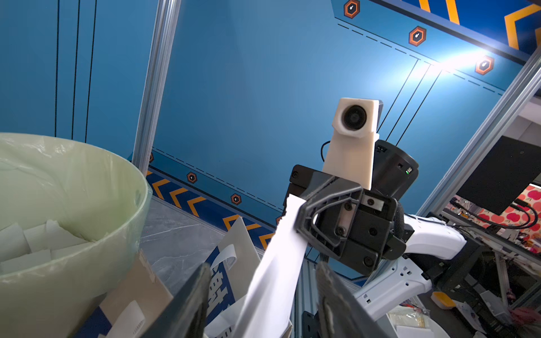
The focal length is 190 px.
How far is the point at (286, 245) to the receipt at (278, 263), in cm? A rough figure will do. 1 centimeter
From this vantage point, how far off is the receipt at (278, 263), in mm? 115 millimeters
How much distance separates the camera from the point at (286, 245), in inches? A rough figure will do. 5 inches
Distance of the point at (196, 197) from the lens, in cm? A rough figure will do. 78 centimeters
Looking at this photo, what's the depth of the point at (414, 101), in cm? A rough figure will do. 56 centimeters
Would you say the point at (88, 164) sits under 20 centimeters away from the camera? no
